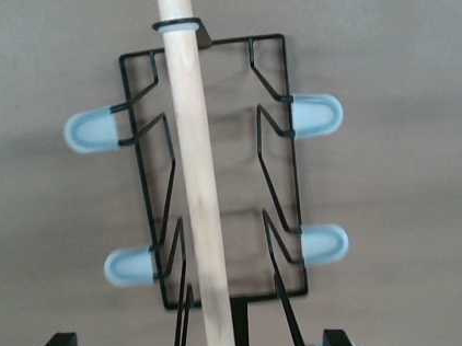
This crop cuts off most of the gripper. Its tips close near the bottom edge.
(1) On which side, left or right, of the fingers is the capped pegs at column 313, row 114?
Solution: right
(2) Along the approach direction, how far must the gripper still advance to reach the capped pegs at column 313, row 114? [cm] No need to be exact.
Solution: 5
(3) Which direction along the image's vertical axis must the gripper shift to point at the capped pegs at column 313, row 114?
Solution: up
